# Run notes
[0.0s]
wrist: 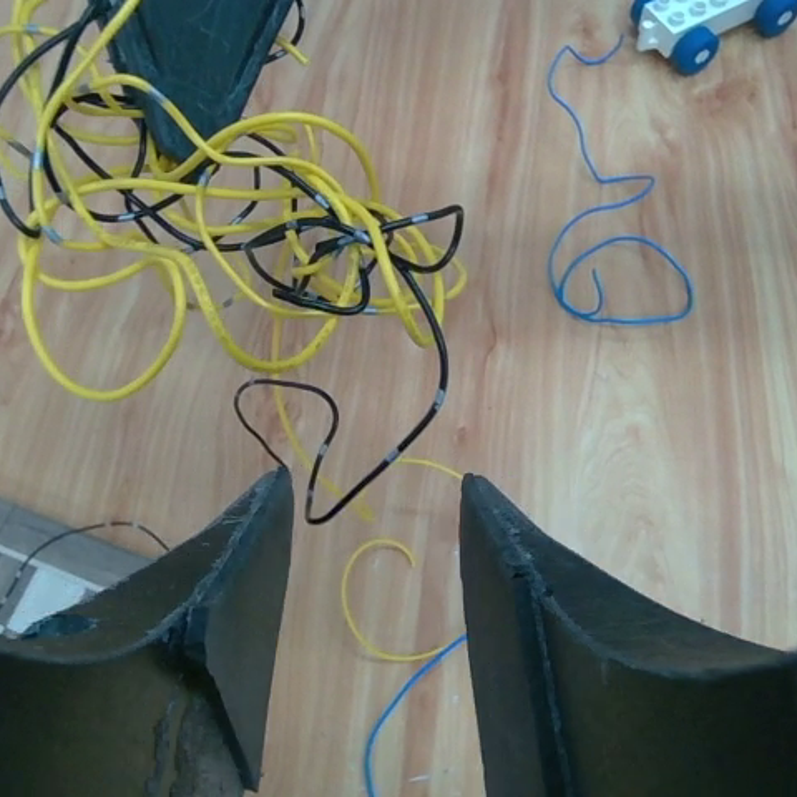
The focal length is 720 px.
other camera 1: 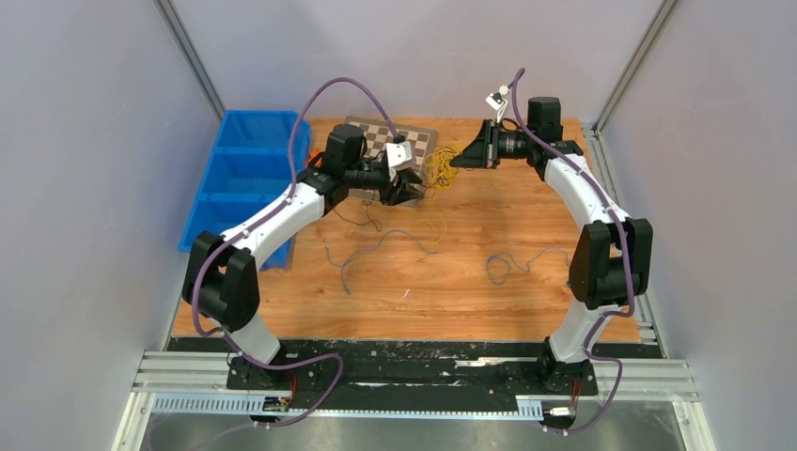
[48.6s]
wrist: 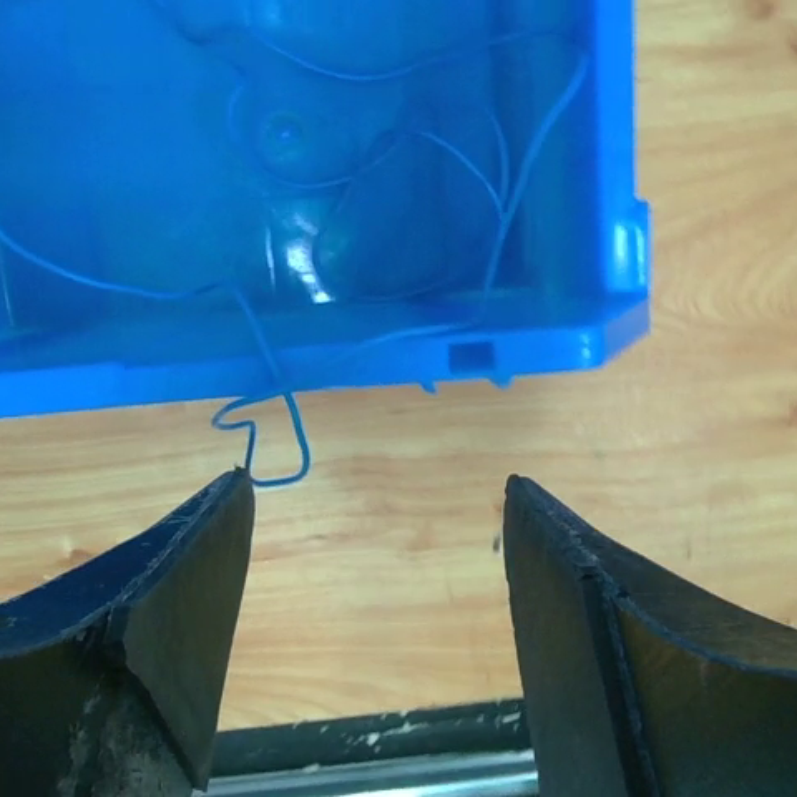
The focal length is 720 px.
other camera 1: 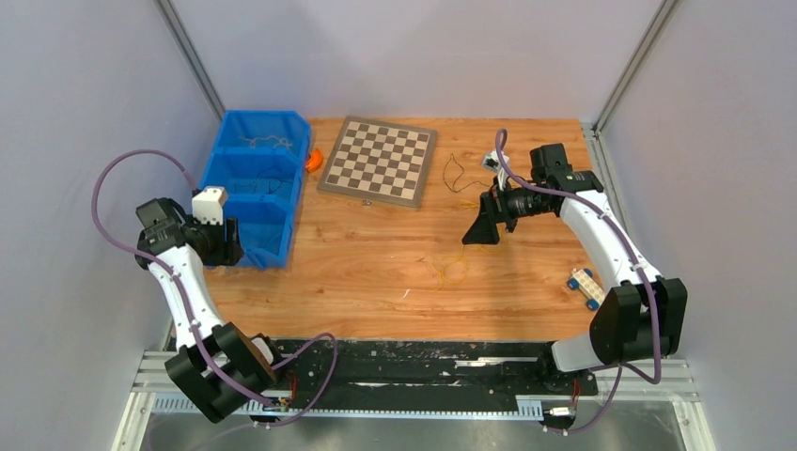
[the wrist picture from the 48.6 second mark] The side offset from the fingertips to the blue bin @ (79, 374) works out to 3 inches to the left.
